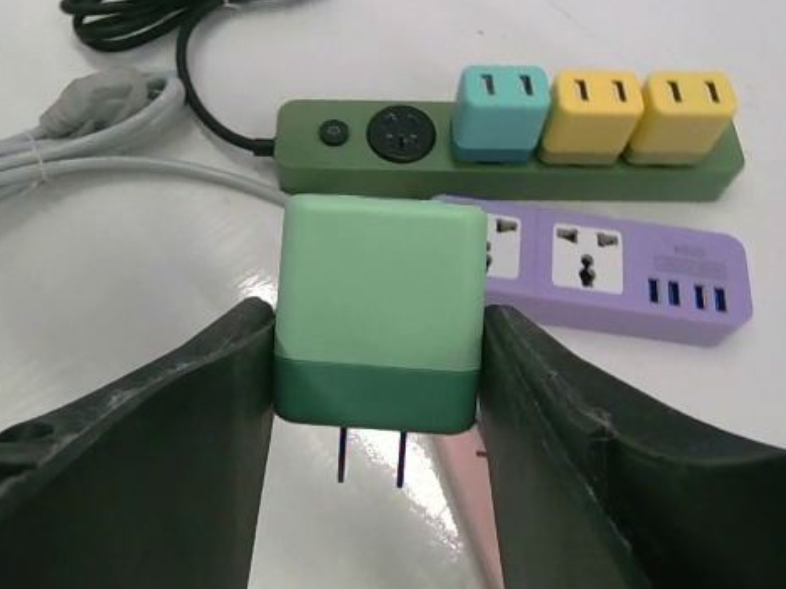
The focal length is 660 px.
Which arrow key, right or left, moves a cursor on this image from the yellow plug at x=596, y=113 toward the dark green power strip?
left
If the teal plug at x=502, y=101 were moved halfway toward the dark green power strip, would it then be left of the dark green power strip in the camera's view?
no
